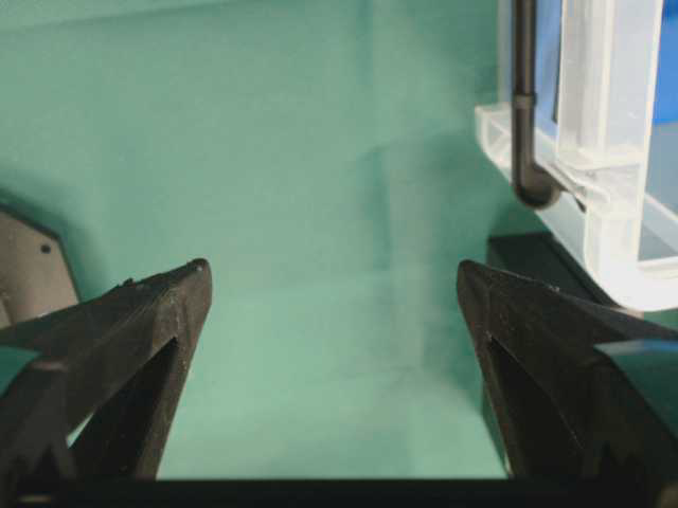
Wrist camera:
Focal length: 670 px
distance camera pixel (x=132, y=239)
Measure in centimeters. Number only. 39.0
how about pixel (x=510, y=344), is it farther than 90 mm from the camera yes
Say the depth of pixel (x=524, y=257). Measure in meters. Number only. 0.393
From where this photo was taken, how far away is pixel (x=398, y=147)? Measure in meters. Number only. 0.382
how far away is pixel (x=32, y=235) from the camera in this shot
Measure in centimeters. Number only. 36.2
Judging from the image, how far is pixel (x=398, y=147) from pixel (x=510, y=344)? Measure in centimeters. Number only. 26.7
